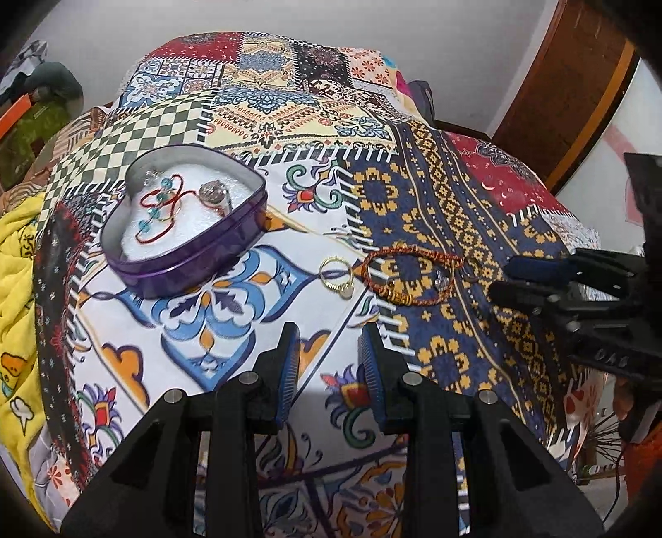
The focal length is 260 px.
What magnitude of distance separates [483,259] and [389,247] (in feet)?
0.291

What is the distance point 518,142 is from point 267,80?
1.882m

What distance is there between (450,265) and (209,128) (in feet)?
0.760

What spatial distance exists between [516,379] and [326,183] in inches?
7.78

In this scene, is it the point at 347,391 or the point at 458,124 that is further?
the point at 458,124

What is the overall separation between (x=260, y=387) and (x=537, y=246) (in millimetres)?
228

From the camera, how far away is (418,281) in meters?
0.163

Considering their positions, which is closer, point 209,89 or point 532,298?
point 532,298

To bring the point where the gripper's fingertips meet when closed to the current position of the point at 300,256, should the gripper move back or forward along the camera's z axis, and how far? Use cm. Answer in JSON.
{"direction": "forward", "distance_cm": 2.0}

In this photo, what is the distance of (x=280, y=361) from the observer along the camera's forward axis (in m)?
0.088

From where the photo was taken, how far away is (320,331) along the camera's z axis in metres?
0.130

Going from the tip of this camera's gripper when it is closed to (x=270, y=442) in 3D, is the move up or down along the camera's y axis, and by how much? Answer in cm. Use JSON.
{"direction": "down", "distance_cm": 4.1}

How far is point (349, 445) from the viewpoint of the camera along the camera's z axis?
0.315 ft

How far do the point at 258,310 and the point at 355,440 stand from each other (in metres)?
0.081

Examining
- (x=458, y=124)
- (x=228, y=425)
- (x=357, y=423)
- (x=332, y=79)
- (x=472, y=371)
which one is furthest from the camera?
(x=458, y=124)

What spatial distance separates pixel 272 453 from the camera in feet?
0.278

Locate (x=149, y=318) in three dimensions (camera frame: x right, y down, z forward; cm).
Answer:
(-9.4, 2.7, 10.5)

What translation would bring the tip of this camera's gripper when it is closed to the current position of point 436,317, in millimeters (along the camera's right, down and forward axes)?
(68, -2, 21)

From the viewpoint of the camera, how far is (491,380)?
4.98 inches

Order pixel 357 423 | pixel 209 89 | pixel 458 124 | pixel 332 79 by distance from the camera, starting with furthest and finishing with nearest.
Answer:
pixel 458 124, pixel 332 79, pixel 209 89, pixel 357 423

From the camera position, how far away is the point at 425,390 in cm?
7.0

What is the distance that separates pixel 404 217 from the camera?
20.0cm

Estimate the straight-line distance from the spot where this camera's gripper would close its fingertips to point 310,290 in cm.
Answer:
2.6

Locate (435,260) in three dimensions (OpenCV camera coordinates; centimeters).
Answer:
(7.7, -0.4, 17.6)

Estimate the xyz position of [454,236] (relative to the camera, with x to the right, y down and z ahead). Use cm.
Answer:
(10.6, -2.7, 20.1)

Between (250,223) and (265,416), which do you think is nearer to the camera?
(265,416)

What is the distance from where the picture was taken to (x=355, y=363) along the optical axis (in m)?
0.124
